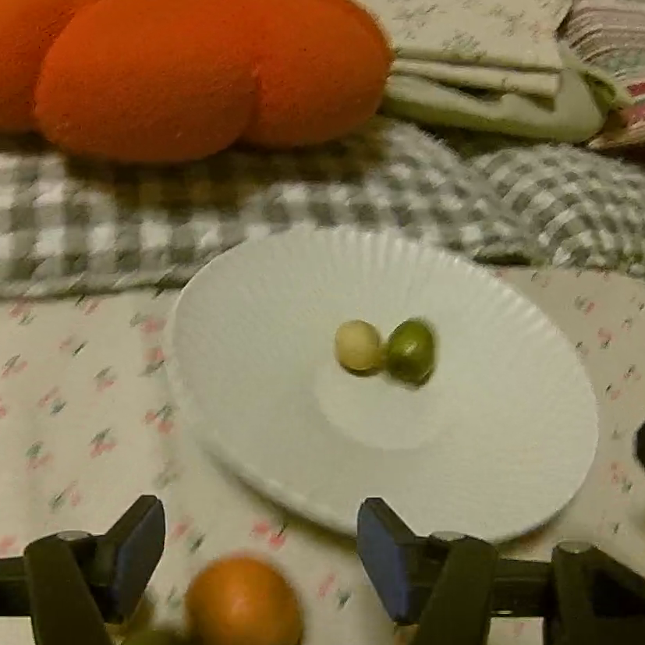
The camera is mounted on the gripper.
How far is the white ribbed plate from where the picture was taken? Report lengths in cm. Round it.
around 25cm
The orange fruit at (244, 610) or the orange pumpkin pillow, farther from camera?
the orange pumpkin pillow
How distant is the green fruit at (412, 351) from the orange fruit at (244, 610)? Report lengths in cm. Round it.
around 16cm
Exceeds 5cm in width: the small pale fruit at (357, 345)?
no
